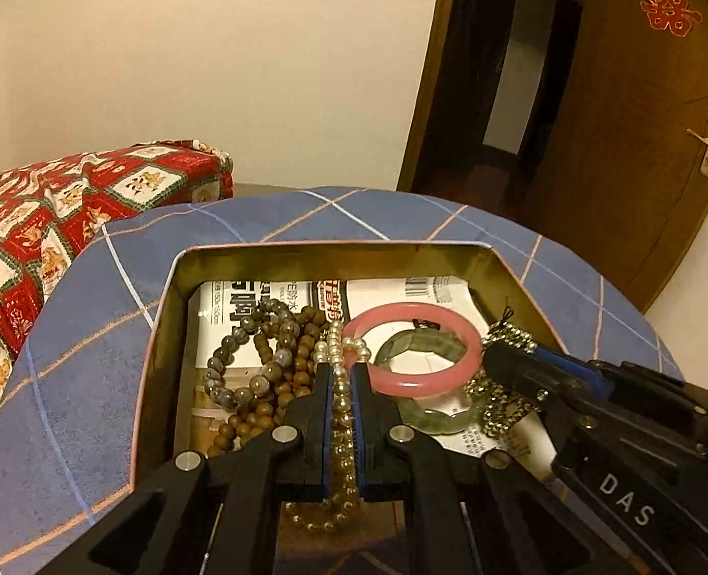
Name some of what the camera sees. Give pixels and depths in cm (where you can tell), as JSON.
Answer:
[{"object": "pink bangle", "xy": [418, 311]}, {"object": "wall", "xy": [182, 68], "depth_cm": 90.8}, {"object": "tin", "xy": [335, 259], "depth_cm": 18.7}, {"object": "doorway", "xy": [498, 68], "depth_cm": 213.3}]

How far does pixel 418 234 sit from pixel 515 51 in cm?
310.7

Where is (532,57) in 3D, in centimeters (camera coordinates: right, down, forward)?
(172.6, -216.6, 199.4)

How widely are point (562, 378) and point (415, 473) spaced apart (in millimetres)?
72

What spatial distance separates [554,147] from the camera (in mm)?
1302

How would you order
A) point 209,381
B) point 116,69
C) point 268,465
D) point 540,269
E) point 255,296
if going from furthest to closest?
point 116,69
point 540,269
point 255,296
point 209,381
point 268,465

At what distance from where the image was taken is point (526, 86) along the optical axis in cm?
222.2

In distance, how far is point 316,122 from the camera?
114.6 centimetres

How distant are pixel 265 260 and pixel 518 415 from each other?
0.527 ft

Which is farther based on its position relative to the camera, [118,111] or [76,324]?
[118,111]

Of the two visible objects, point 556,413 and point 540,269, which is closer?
point 556,413

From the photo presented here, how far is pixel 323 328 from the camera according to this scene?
16.0 cm

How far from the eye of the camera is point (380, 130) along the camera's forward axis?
3.873ft

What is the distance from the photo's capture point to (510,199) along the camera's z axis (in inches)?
85.47

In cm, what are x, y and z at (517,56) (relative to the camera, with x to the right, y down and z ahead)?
(156.0, -214.5, 201.6)

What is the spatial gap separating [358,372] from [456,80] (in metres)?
2.988

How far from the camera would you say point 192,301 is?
17.0 cm

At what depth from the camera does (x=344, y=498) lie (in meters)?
0.092
